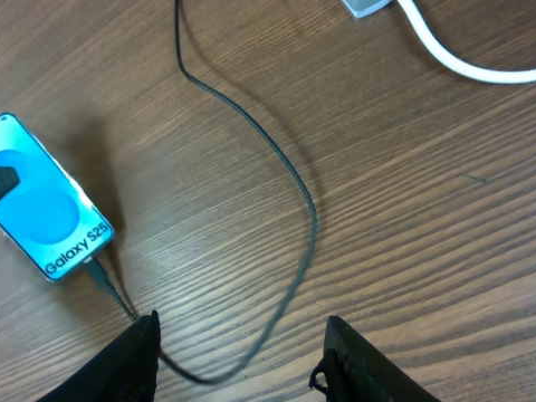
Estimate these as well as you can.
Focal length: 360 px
1. how far sideways is the phone from the tool tip
Tell me briefly.
171 millimeters to the left or so.
2. Along the viewing direction, how far away is the phone? Tell me briefly.
Looks like 315 millimeters.
